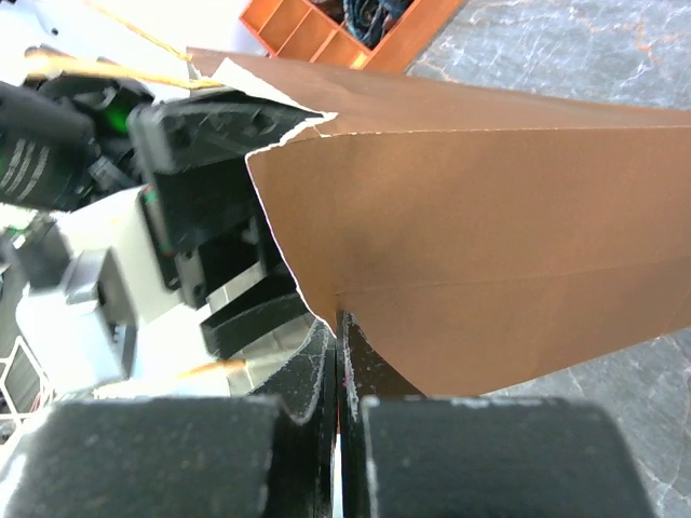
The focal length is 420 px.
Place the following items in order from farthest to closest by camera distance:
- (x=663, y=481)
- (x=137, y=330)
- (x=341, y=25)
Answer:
(x=341, y=25) → (x=663, y=481) → (x=137, y=330)

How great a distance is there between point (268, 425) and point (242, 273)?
0.202 m

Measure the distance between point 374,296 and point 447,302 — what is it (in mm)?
33

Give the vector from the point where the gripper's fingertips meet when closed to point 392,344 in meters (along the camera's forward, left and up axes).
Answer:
(0.008, -0.020, -0.011)

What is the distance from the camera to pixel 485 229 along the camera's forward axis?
15.2 centimetres

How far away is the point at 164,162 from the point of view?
0.508 feet

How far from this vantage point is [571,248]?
177 mm

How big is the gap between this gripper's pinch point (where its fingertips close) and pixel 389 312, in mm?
18

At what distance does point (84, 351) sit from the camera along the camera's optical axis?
14.4 centimetres

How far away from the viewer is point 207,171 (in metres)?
0.183

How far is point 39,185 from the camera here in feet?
0.641

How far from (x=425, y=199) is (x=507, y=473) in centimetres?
11.3

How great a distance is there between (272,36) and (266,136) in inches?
23.01

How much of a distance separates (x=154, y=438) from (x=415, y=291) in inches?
4.96

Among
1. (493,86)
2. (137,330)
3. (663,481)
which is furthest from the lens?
(493,86)

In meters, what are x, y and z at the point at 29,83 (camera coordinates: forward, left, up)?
(0.261, 0.196, 0.110)

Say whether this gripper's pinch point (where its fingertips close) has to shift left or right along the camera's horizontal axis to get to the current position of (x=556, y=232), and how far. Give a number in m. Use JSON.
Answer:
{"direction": "right", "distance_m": 0.087}

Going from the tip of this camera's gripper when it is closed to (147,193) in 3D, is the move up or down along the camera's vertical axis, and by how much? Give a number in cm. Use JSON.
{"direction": "up", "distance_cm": 4.8}

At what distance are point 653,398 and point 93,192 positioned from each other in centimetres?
38.3

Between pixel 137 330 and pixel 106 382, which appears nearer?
pixel 106 382

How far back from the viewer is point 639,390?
0.302 meters

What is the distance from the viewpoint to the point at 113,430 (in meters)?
0.033

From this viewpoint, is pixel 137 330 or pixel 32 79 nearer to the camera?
pixel 137 330

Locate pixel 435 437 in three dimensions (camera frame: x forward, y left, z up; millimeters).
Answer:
(32, -7, -14)

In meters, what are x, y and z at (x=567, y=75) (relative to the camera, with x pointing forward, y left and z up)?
(0.392, -0.210, 0.174)

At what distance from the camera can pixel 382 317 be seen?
0.494ft

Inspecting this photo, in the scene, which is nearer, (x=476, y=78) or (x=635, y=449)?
(x=635, y=449)
